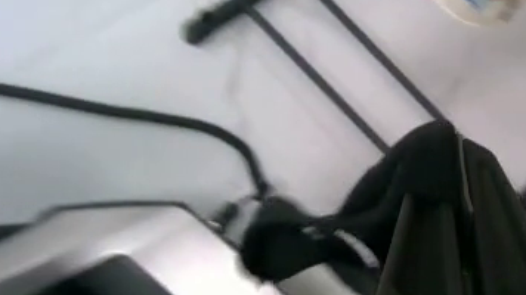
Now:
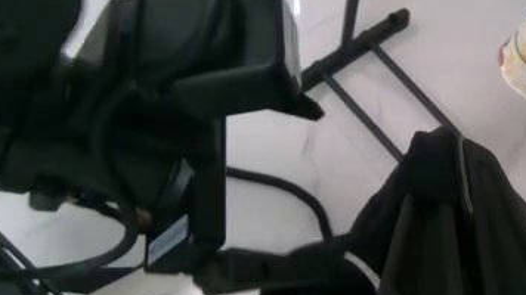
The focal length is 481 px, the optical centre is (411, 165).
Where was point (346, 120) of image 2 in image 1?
[274, 56]
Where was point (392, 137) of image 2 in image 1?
[324, 74]
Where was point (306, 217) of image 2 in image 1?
[234, 160]
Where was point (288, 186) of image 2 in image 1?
[212, 129]
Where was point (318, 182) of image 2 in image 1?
[245, 123]
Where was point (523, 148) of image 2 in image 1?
[464, 84]
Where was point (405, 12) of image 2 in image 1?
out of view
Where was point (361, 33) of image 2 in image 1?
out of view
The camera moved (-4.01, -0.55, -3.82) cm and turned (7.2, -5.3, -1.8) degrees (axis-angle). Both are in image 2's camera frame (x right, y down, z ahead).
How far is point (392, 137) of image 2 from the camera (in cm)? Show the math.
In image 1: (324, 74)
Lens distortion: small
With the camera's turn undone = (324, 74) rotated by (-7.2, 5.3, 1.8) degrees = (372, 134)
Disparity in x = 372 - 392 = -20 px
Pixels from centre = 372 - 411 = -39 px
Depth = (focal length * move right - pixels from centre * move ahead) / disparity = (481 * (-4.01) - (-39) * (-3.82)) / (-20) = (-1928.81 - 148.98) / (-20) = -2077.79 / (-20) = 103.9 cm
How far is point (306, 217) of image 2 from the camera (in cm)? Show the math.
In image 1: (234, 160)
Lens distortion: small
With the camera's turn undone = (234, 160) rotated by (-7.2, 5.3, 1.8) degrees = (281, 215)
Disparity in x = 281 - 306 = -25 px
Pixels from centre = 281 - 411 = -130 px
Depth = (focal length * move right - pixels from centre * move ahead) / disparity = (481 * (-4.01) - (-130) * (-3.82)) / (-25) = (-1928.81 - 496.6) / (-25) = -2425.41 / (-25) = 97.0 cm
